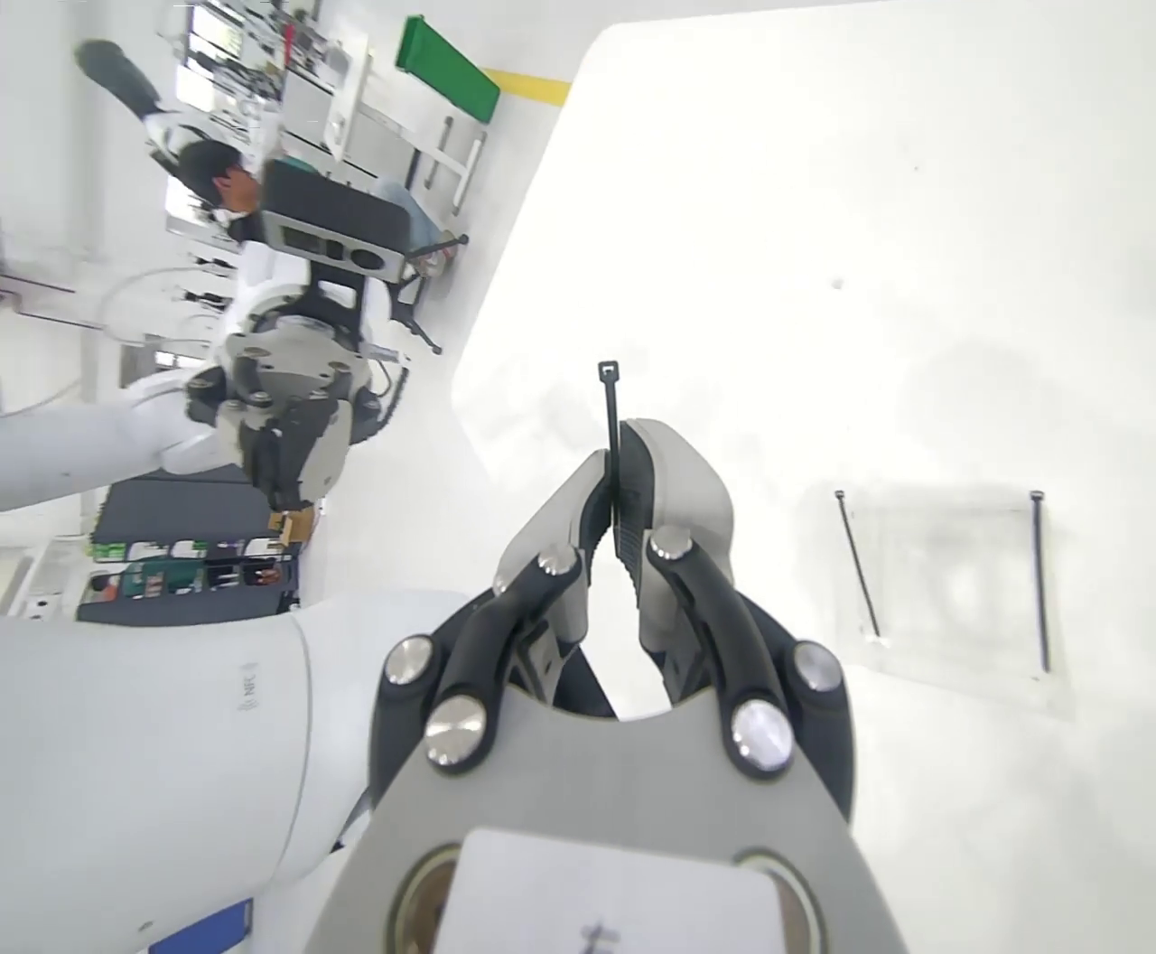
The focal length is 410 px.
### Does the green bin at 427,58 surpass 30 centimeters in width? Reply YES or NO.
NO

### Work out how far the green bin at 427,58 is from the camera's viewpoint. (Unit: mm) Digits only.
1968

